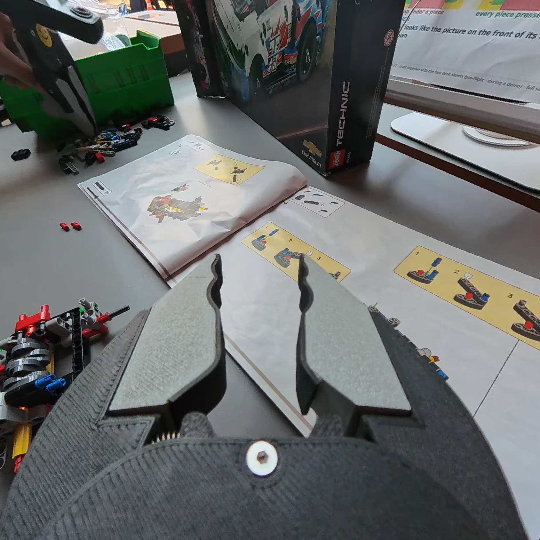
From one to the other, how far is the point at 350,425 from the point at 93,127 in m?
0.601

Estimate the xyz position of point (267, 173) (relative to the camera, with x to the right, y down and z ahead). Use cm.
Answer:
(-0.3, -11.2, 30.7)

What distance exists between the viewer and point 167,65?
0.699m

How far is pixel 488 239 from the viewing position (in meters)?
0.230

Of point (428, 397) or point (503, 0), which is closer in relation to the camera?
point (428, 397)

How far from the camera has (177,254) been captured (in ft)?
0.766

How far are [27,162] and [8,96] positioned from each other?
99 millimetres

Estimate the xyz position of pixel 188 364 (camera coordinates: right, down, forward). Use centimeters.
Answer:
(-2.3, 2.7, 7.1)

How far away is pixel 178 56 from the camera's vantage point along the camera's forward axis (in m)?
0.702

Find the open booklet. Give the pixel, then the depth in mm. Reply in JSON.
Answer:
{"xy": [186, 186], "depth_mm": 327}

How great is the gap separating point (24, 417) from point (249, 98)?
0.488 m

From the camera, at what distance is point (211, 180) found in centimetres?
33.3

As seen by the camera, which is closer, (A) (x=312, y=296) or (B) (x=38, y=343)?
(A) (x=312, y=296)

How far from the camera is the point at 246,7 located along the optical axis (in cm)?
34.8

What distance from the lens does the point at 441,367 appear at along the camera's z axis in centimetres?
16.1

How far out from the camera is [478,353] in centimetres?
16.4

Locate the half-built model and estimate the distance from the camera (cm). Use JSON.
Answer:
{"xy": [27, 362], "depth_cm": 15.9}

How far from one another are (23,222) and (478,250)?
50.0 centimetres

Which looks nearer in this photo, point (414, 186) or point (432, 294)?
point (432, 294)
